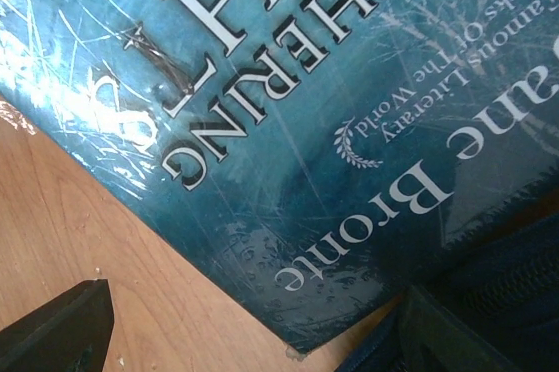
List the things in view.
Book, wood-look surface, dark fabric, gripper tips
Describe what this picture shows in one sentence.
A worn, scratched dark teal book cover with white lettering lies on a wood-look surface, with dark fabric at the lower right and dark gripper tips at the bottom edge.
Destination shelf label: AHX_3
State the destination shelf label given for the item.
The destination shelf label is AHX_3.
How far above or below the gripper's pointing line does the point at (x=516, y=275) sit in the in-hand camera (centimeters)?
0.8 cm up
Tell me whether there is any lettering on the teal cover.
Yes, there is lettering on the teal cover.
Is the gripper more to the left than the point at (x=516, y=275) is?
yes
